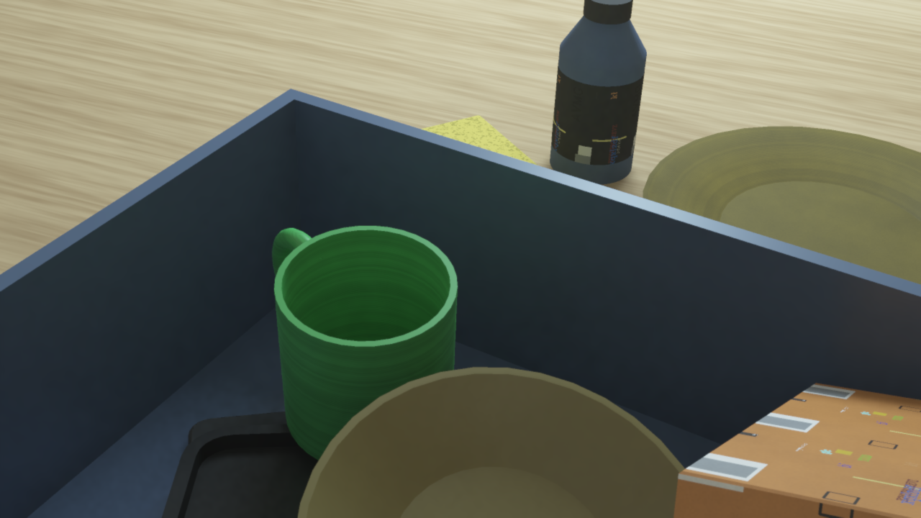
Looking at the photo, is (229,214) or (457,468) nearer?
(457,468)

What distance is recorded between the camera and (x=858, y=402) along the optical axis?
0.477 meters

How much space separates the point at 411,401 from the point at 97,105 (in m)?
0.492

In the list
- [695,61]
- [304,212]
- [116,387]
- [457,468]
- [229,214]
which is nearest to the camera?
[457,468]

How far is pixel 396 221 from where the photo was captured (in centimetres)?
61.9

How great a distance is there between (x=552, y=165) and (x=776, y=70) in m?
0.246

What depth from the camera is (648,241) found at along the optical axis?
54.4cm

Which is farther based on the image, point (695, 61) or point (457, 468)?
point (695, 61)

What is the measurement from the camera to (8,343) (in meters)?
0.485

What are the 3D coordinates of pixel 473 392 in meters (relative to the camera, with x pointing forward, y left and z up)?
(0.463, -0.005, -0.052)

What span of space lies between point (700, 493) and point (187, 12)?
2.520 ft

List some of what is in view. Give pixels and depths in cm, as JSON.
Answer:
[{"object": "mug", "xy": [357, 306], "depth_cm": 56.3}]

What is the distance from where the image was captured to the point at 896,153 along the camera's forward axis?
0.797 m

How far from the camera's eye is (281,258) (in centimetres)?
56.4

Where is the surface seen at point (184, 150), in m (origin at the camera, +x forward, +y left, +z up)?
(0.802, 0.186, 0.073)

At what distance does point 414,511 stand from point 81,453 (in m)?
0.190

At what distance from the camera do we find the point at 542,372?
0.620 m

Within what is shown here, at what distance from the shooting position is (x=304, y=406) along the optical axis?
514 millimetres
